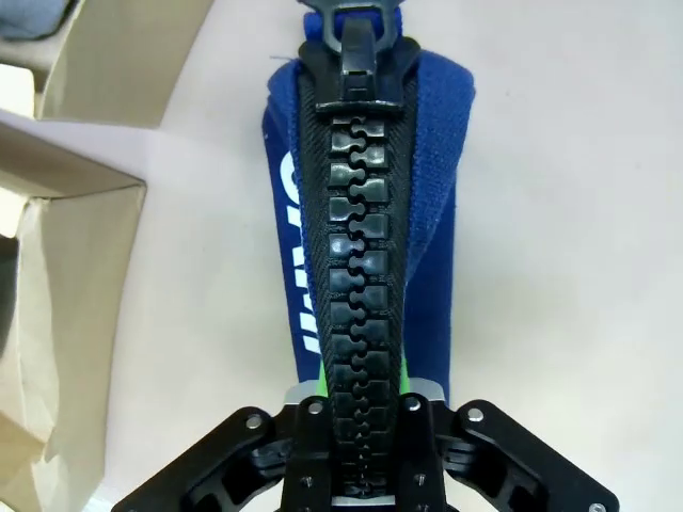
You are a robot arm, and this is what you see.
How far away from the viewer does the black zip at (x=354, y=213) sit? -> 7.5 centimeters.
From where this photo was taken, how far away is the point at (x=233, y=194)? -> 17.4 centimeters.
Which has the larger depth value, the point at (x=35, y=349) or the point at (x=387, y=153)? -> The point at (x=35, y=349).
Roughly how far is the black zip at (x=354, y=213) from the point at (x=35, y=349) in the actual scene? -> 13.8 centimeters.
